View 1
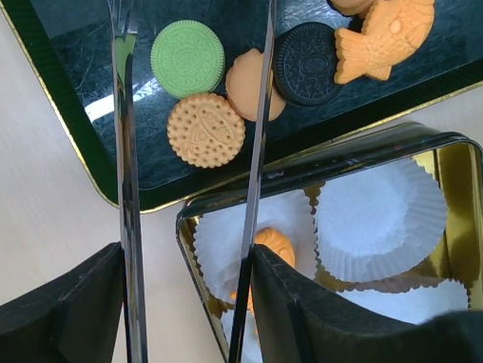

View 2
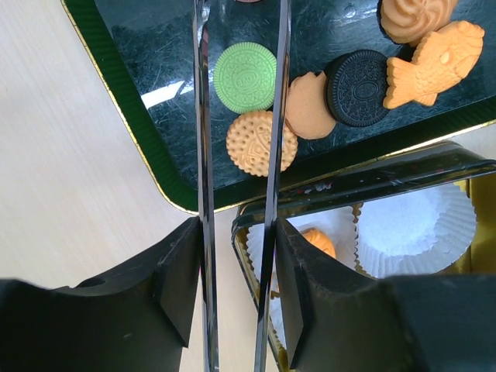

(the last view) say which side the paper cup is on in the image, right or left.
Right
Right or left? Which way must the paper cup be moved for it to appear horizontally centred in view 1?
Left
